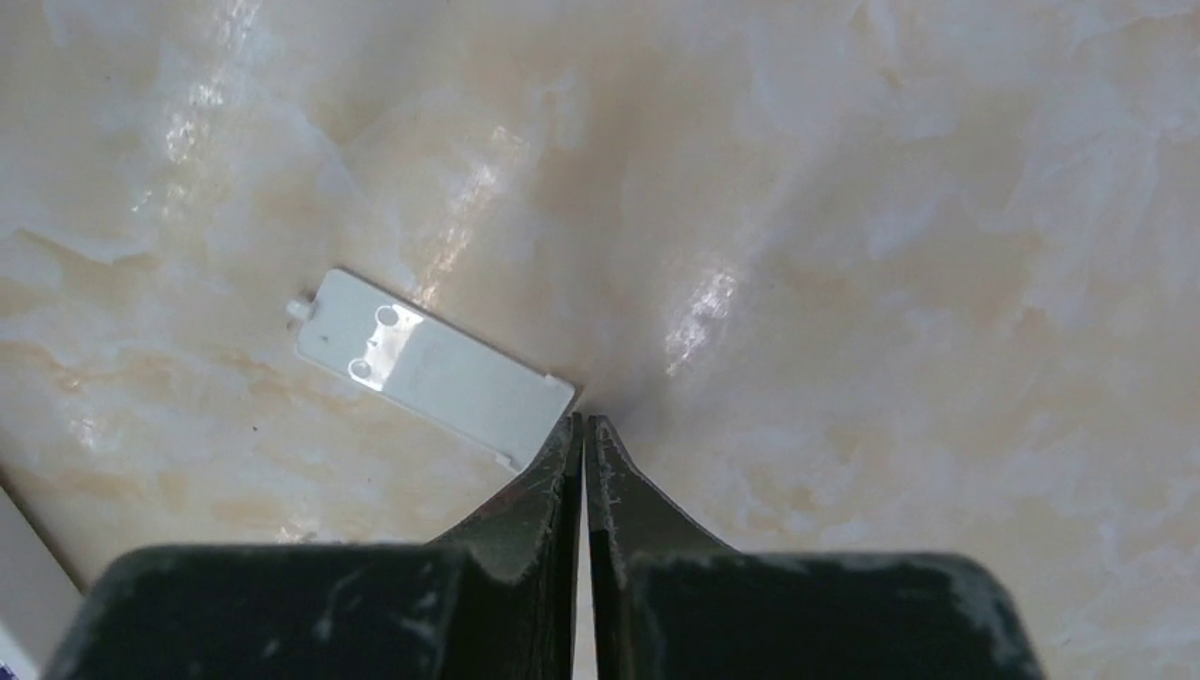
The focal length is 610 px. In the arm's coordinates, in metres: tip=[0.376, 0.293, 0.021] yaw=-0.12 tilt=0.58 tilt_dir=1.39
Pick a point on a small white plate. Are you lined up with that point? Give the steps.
Small white plate: pixel (368, 336)
Spot straight below the gripper: (583, 424)
Gap right in the image ≈ -0.050 m
Gap up in the image ≈ 0.023 m
Image right, in the arm's axes = (cos(yaw), sin(yaw)) = (cos(-0.12), sin(-0.12)) = (0.993, -0.120)
Image up, in the arm's axes = (-sin(yaw), cos(yaw)) = (0.120, 0.993)
Move = gap right × image right + gap up × image up = -0.050 × (0.993, -0.120) + 0.023 × (0.120, 0.993) = (-0.047, 0.029) m
Goal = tip + move = (0.376, 0.293) + (-0.047, 0.029) = (0.329, 0.322) m
Length of the move = √((-0.047)² + 0.029²) = 0.055 m
Lined up (within 0.02 m)? 0.055 ≥ 0.02, so no
